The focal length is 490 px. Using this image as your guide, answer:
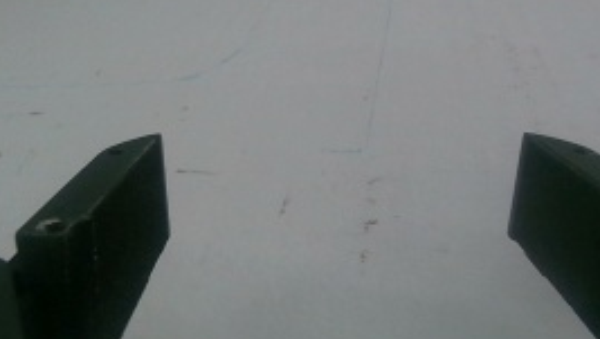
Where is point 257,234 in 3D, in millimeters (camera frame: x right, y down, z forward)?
(-13, 19, 146)

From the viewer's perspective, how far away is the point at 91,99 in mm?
230

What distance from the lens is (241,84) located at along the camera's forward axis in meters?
0.22

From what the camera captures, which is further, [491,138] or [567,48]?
[567,48]

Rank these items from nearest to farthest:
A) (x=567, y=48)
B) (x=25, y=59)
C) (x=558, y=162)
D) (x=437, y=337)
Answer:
(x=558, y=162) < (x=437, y=337) < (x=567, y=48) < (x=25, y=59)

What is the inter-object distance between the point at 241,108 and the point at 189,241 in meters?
0.07

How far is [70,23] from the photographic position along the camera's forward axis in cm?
32.2

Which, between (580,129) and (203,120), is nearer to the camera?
(580,129)

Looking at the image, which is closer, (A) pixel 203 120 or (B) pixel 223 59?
(A) pixel 203 120

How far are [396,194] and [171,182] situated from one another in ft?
0.26

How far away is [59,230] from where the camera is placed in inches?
2.54

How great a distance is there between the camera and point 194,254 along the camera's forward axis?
0.14 meters

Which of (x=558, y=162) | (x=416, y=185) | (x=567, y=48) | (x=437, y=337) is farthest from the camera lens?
(x=567, y=48)

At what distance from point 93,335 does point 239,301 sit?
6.2 cm

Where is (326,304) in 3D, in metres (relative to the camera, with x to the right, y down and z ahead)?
(0.007, 0.033, 0.125)

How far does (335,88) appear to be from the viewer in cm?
20.2

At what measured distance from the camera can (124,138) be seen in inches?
7.88

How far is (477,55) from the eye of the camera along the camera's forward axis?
20.4cm

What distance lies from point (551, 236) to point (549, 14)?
0.565 ft

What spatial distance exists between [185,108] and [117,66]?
7.2cm

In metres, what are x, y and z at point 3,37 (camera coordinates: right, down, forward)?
(-0.203, -0.091, 0.324)

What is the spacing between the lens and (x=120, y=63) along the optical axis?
25.6cm
